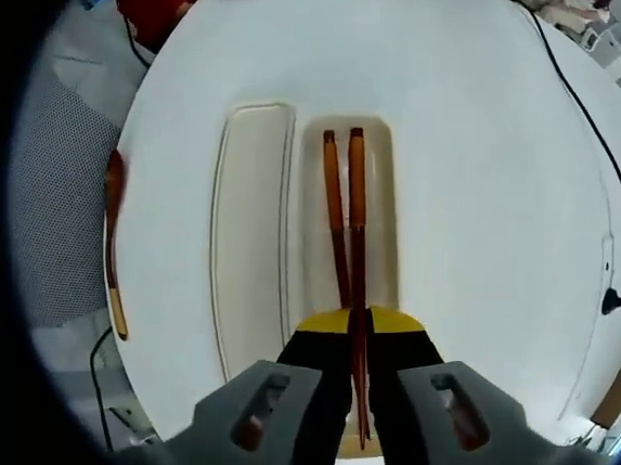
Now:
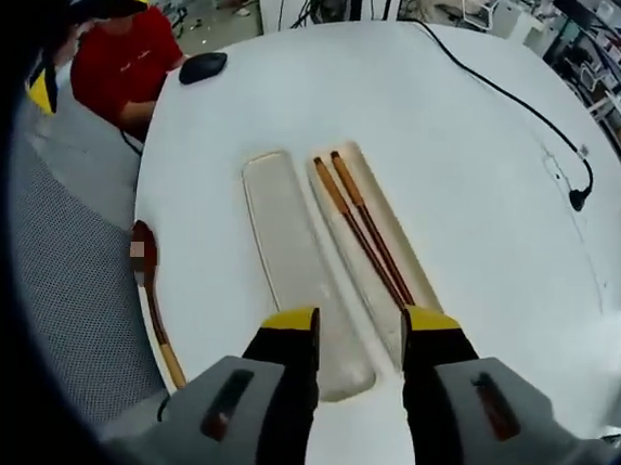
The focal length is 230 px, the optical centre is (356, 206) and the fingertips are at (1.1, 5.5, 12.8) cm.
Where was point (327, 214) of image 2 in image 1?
[311, 218]
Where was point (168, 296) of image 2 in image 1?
[125, 240]
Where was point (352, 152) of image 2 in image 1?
[380, 138]
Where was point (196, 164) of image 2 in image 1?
[190, 94]
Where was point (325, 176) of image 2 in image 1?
[330, 162]
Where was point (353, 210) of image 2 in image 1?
[347, 229]
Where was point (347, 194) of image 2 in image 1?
[347, 201]
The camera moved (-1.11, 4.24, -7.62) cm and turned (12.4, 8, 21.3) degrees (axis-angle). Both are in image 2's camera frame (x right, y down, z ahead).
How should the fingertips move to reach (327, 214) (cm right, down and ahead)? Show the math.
Match in image 1: (311, 218)
Lens distortion: small
Without the rotation = (311, 218) rotated by (-12.4, -8, -21.3) degrees = (292, 293)
Shift in y = 293 - 214 = 79 px
Pixels from centre = 293 - 206 = 87 px
Depth = (focal length · move down - pixels from centre · move ahead) / shift = (230 · 4.24 - 87 · (-7.62)) / 79 = (975.2 - (-662.94)) / 79 = 1638.14 / 79 = 20.7 cm
Right of the camera = (x - centre x) · depth / focal length = (327 - 356) · 20.7 / 230 = -2.6 cm
Down from the camera = (y - centre y) · depth / focal length = (214 - 206) · 20.7 / 230 = 0.7 cm
From the fingertips = (right, down, depth) - fingertips = (-2.6, 0.7, 20.7) - (1.1, 5.5, 12.8) = (-3.7, -4.8, 7.9) cm
Between the fingers? no
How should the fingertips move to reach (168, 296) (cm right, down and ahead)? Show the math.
Match in image 1: (125, 240)
Lens distortion: too large to triangulate
Estimated depth ≈ 15.6 cm
Right of the camera ≈ -18.5 cm
Down from the camera ≈ 8.9 cm
From the fingertips = (right, down, depth) - fingertips = (-18.5, 8.9, 15.6) - (1.1, 5.5, 12.8) = (-19.6, 3.4, 2.8) cm
Between the fingers? no
